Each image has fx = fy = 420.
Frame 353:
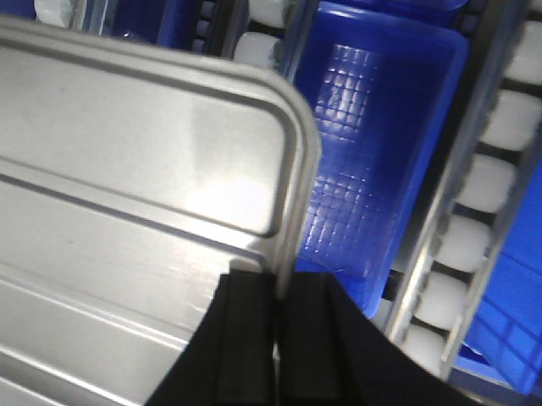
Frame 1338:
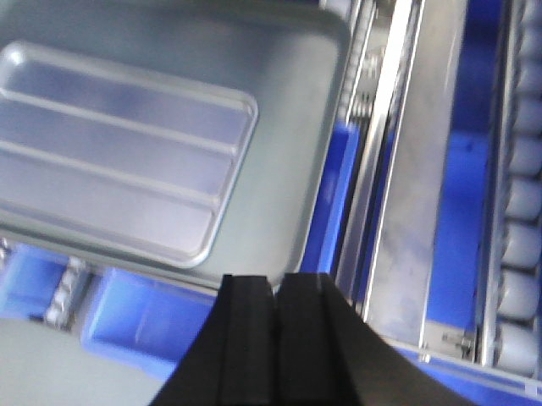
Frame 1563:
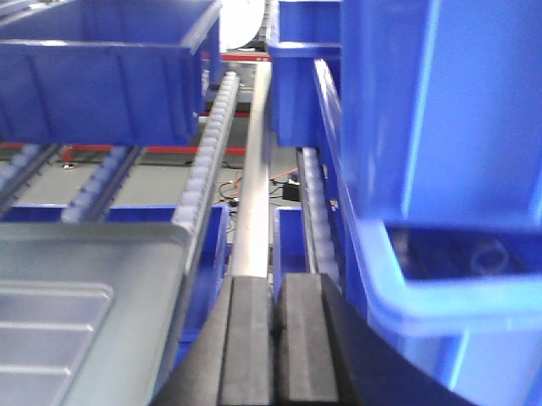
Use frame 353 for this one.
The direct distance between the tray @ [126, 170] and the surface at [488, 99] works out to 222 millimetres.
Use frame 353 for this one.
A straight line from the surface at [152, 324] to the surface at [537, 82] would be 240 millimetres long.
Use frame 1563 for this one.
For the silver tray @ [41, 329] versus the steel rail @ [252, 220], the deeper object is the steel rail.
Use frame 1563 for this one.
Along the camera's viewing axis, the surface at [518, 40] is 199 millimetres out.
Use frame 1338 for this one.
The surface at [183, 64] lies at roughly 361 millimetres from the camera.
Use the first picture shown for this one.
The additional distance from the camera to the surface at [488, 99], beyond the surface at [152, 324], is 114 millimetres.
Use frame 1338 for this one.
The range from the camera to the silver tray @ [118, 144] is 327 millimetres.
